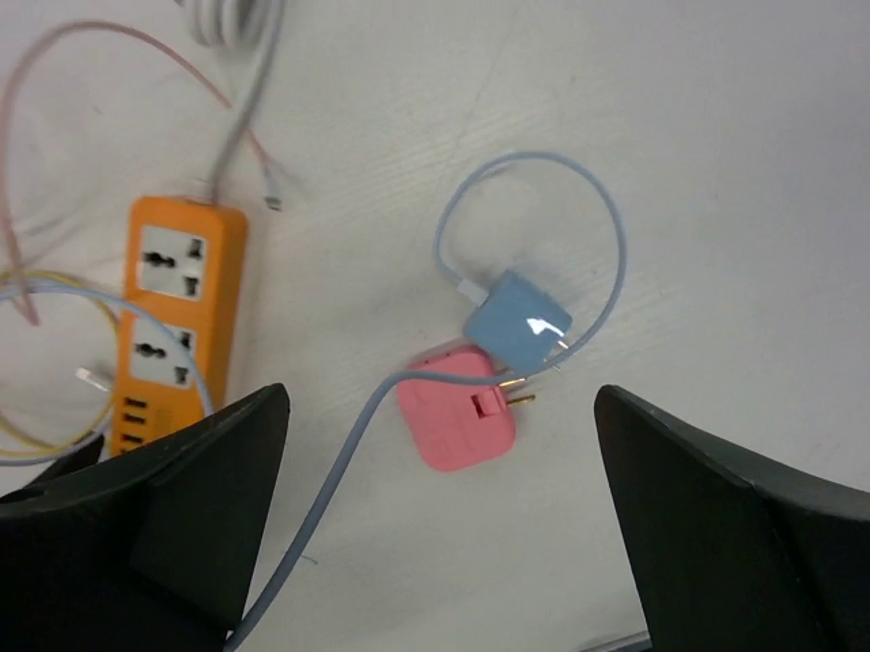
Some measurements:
In OpenGL-style texture coordinates with v = 0 at the bottom of the image, which has the smaller v, the pink plug at <464, 424> or the yellow adapter?
the pink plug
If this picture were projected onto a translucent screen, which side would the yellow adapter be on for someone watching from behind it: right or left?
right
Pushing the yellow adapter leftward: does that bring it nearer the image centre?
no
